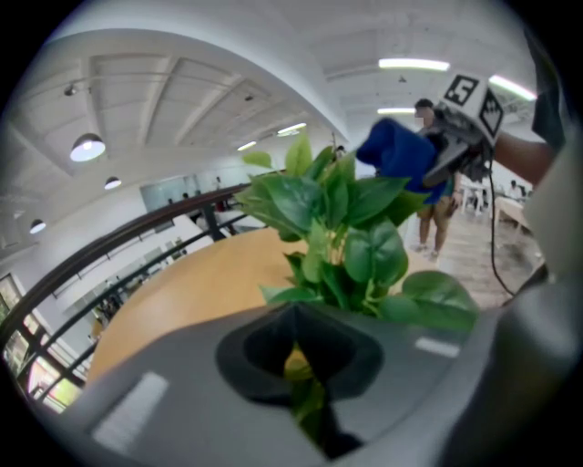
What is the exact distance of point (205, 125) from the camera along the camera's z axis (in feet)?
9.394

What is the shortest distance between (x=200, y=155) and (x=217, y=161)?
2.080ft

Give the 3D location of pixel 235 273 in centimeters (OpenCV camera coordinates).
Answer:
(-17.5, 11.7, 39.1)

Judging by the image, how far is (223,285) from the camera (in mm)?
342

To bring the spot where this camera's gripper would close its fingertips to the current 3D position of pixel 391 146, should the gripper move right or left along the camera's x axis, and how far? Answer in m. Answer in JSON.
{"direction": "right", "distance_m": 0.114}

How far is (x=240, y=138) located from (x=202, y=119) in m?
1.621

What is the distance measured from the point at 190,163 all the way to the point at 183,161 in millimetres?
257

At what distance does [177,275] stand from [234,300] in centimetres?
30.6

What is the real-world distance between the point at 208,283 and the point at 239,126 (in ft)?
15.739

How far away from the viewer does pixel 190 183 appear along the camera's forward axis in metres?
3.911

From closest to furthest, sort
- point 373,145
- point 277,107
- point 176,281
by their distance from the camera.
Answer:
point 373,145
point 176,281
point 277,107

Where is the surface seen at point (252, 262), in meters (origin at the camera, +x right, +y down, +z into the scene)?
(-0.132, 0.091, 0.438)

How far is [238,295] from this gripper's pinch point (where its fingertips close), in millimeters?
260

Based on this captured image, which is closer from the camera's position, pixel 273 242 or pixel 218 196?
pixel 273 242

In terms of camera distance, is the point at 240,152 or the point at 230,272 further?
the point at 240,152

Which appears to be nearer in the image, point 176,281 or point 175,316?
point 175,316

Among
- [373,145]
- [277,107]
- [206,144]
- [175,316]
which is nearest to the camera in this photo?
[373,145]

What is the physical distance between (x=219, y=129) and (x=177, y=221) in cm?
299.7

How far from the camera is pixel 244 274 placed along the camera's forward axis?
38.3 cm

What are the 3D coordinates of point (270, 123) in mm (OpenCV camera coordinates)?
(-711, -3474, 3565)

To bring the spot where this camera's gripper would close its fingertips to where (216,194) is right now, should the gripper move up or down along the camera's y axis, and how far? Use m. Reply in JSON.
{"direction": "up", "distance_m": 0.305}

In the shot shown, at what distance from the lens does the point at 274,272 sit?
1.240 feet

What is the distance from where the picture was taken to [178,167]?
11.316 ft

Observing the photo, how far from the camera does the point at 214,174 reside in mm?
4388

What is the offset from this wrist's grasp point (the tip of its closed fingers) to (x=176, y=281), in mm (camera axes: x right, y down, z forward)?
(-404, 105, 260)

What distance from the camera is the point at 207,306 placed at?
277 millimetres

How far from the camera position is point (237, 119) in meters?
3.048
